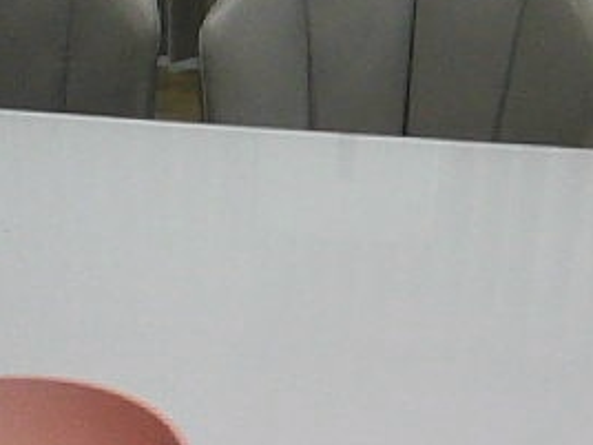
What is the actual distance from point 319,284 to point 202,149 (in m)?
0.259

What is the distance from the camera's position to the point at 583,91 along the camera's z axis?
1.194 m

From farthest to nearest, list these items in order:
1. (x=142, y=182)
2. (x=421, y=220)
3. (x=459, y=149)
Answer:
(x=459, y=149)
(x=142, y=182)
(x=421, y=220)

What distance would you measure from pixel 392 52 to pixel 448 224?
62.3 cm

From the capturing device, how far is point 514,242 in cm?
70.3

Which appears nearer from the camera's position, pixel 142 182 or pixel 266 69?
pixel 142 182

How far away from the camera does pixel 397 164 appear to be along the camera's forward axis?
840 millimetres

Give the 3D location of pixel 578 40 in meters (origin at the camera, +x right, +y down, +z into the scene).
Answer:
(0.308, -0.197, 1.199)

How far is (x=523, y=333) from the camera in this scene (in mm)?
580

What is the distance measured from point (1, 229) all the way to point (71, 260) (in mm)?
70

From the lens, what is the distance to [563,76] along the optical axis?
1.212m

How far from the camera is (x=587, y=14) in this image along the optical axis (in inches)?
47.37

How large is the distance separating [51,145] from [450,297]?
37.5 cm

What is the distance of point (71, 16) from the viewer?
1.341 metres

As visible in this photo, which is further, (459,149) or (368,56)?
(368,56)

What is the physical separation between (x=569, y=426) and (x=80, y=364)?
0.770 ft

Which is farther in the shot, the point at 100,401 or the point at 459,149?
the point at 459,149

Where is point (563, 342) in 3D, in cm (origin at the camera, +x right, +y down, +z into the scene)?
(14.2, 6.3, 57.0)

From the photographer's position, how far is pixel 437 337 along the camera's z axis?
22.47 inches

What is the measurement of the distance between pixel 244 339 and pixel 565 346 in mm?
168

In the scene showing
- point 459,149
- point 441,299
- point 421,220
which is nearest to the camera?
point 441,299

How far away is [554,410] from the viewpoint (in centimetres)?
50.4

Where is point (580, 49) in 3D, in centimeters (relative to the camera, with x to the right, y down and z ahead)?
(31.0, -18.7, 119.6)
